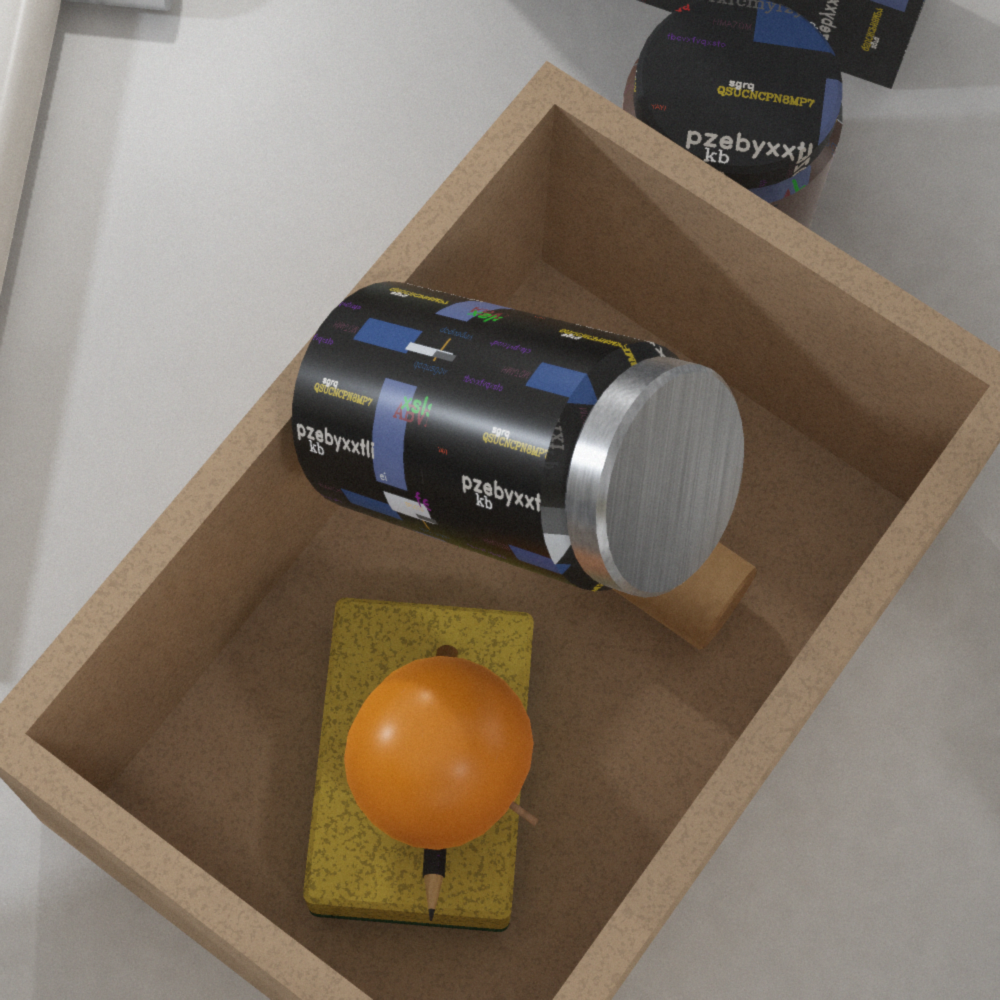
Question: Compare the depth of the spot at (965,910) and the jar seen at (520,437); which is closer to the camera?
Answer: the jar seen at (520,437)

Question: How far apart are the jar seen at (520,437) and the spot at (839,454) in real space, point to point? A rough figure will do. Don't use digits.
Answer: two hundred thirty-one millimetres

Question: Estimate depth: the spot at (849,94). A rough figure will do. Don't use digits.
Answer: eight hundred fifty-five millimetres

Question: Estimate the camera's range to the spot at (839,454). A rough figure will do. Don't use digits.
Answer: seven hundred ninety-three millimetres

